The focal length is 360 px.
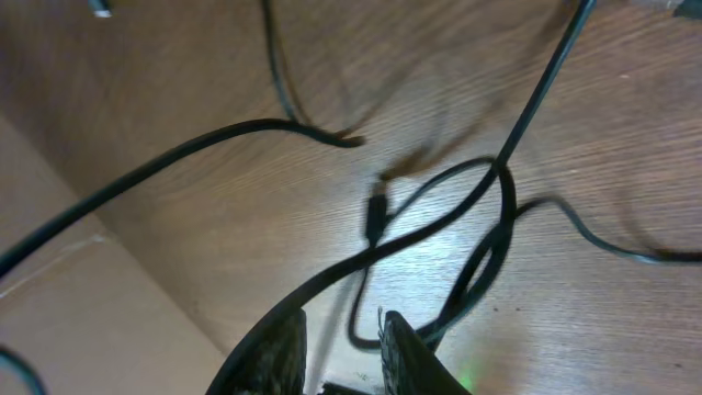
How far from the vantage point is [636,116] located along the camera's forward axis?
0.129 meters

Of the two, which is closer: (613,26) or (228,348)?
(613,26)

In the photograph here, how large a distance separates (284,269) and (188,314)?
476 millimetres

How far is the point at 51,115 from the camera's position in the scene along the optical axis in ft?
1.586

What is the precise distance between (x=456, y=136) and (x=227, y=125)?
17.5 cm

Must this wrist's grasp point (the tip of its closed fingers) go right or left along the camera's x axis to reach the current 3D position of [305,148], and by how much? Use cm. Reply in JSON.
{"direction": "left", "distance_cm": 2.8}

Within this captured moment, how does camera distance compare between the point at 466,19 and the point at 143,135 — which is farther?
the point at 143,135

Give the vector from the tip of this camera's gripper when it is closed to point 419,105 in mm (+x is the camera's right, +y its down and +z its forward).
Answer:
(35, -79, 79)

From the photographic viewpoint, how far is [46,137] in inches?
21.72

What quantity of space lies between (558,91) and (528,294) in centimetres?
12.1

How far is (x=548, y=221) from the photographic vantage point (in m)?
0.172

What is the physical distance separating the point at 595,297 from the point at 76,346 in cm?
75.9

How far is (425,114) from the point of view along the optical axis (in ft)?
0.574

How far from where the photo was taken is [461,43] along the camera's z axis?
0.482 ft

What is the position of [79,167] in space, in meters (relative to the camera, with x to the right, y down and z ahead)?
(-0.417, -0.045, 0.548)

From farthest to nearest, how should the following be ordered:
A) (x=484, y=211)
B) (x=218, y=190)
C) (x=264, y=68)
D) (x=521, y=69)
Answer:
(x=218, y=190) > (x=264, y=68) > (x=484, y=211) > (x=521, y=69)

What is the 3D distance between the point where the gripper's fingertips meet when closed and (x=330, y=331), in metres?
0.313

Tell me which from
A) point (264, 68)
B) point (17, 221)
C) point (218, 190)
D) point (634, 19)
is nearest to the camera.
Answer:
point (634, 19)

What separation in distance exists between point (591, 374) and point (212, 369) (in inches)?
28.50

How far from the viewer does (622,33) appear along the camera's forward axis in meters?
0.118

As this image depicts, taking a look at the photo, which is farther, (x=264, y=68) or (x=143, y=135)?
(x=143, y=135)

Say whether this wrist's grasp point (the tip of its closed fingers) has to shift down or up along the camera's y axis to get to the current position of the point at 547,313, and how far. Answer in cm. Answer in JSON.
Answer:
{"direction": "down", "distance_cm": 3.3}

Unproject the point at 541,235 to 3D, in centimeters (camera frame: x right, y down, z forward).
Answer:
(9.7, 2.0, 17.8)

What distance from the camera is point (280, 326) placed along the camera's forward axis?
3.11 inches

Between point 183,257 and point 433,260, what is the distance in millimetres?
418

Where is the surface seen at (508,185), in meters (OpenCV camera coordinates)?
(0.077, -0.005, 0.171)

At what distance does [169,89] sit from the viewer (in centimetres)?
28.4
